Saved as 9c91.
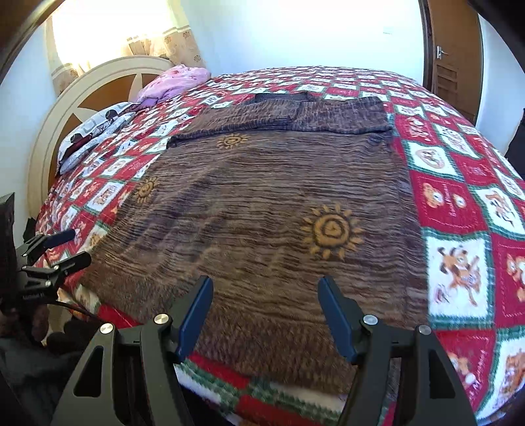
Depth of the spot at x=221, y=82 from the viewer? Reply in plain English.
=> About 98.7 cm from the camera.
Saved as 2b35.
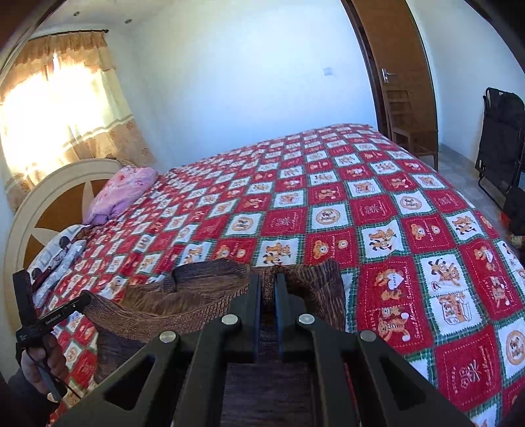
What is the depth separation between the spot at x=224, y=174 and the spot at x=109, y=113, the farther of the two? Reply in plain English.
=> My estimate is 37.4 cm.
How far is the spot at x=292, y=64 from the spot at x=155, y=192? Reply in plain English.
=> That's roughly 176.5 cm.
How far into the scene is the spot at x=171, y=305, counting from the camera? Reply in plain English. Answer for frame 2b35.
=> The depth is 30.6 cm.
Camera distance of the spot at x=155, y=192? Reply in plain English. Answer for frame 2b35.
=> Approximately 107.1 cm.
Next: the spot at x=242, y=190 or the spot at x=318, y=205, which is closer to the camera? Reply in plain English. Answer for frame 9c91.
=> I'd say the spot at x=318, y=205.
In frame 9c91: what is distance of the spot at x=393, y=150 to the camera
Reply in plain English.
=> About 22.9 cm from the camera.
